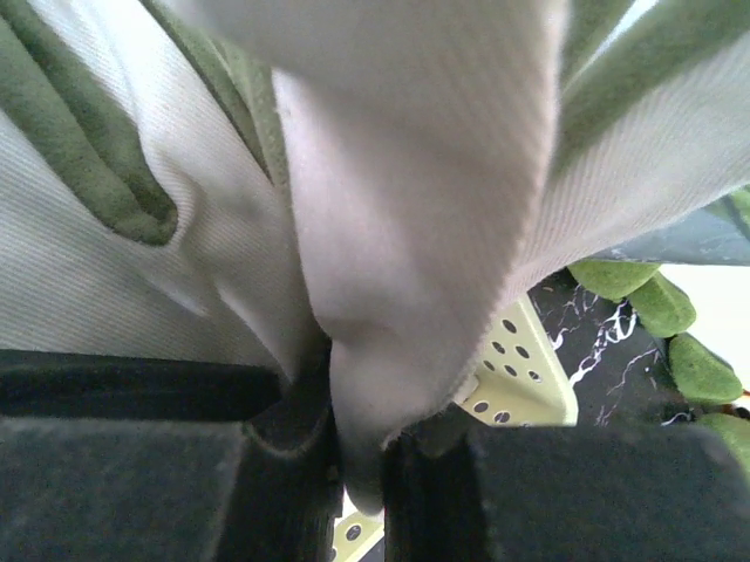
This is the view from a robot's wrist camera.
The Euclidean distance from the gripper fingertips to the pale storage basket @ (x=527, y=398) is 10 cm.
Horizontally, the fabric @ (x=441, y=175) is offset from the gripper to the right.
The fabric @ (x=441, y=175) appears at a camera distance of 6 cm.
